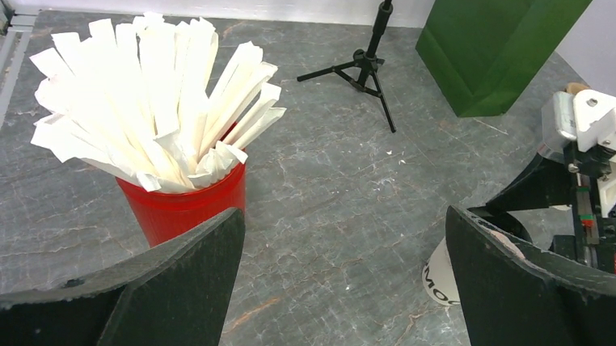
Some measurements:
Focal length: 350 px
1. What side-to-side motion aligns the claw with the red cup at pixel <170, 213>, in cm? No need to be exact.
That's 14 centimetres left.
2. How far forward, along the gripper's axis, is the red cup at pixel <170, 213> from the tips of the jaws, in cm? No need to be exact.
7 centimetres more.
